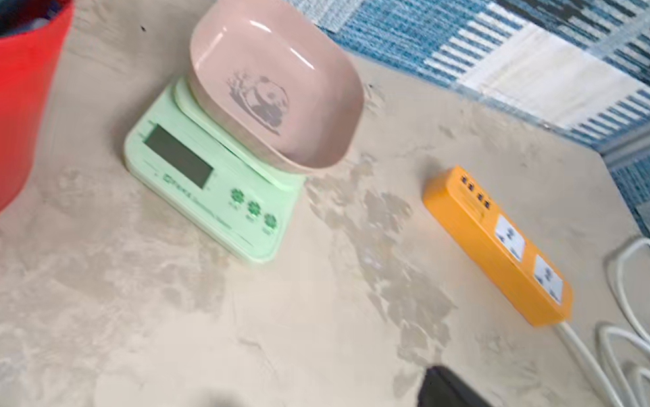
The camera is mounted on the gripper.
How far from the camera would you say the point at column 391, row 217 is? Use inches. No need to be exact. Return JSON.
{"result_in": 18}
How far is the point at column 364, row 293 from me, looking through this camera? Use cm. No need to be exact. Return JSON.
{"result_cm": 39}
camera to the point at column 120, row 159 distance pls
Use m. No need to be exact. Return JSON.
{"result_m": 0.29}
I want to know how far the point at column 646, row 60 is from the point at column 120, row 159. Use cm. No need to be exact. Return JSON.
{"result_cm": 71}
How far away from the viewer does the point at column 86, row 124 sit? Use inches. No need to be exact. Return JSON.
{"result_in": 11}
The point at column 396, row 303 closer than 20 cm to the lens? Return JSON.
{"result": false}
